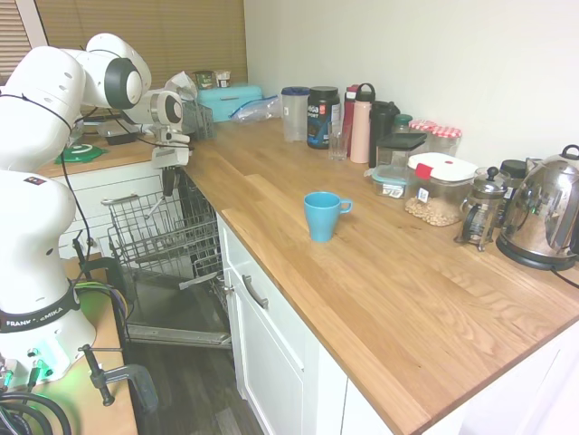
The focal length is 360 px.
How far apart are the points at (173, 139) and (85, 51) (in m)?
0.444
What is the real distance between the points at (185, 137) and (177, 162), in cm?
9.3
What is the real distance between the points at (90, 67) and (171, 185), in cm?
55.8
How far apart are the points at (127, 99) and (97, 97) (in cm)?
5.8
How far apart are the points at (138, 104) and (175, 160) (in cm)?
19.8
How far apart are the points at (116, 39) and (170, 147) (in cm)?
43.2
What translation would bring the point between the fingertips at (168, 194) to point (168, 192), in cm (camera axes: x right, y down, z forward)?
0.3, -0.6, -0.8
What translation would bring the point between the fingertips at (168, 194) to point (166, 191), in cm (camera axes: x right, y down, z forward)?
-0.6, -0.9, -1.1
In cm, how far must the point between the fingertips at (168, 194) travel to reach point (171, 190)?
1.6
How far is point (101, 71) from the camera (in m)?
0.709
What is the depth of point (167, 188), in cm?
122.5
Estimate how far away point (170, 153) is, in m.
1.192
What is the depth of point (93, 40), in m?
0.784
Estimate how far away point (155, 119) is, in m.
1.124
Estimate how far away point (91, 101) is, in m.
0.746
